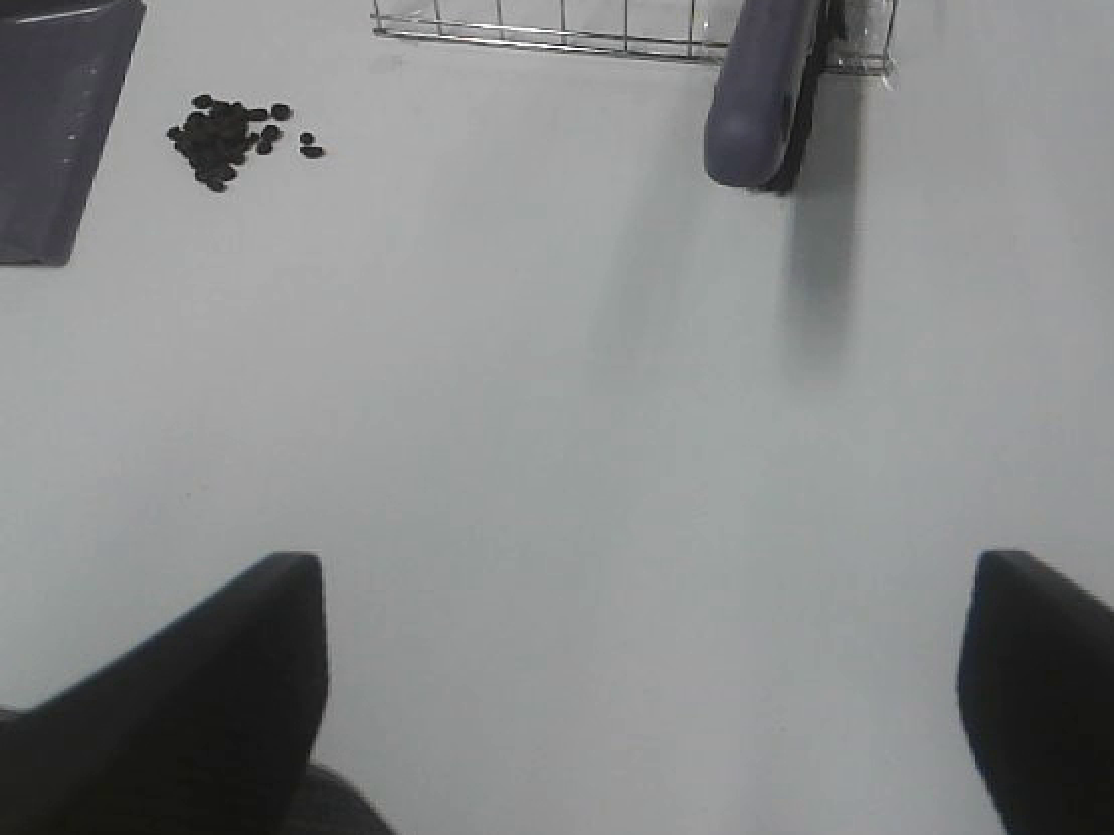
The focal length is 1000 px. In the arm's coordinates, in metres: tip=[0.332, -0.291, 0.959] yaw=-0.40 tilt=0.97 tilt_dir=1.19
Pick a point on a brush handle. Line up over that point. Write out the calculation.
Brush handle: pixel (775, 55)
Spot straight below the gripper: below the image
Error right in the image ≈ 0.048 m
Error up in the image ≈ 0.248 m
Image right, in the arm's axes = (cos(yaw), sin(yaw)) = (cos(-0.40), sin(-0.40)) = (0.921, -0.389)
Image up, in the arm's axes = (-sin(yaw), cos(yaw)) = (0.389, 0.921)
Move = error right × image right + error up × image up = 0.048 × (0.921, -0.389) + 0.248 × (0.389, 0.921) = (0.141, 0.210) m
New position = tip + move = (0.332, -0.291) + (0.141, 0.210) = (0.473, -0.081) m
Length of the move = √(0.141² + 0.210²) = 0.253 m
Lined up before the move (within 0.02 m)? 0.253 ≥ 0.02, so no
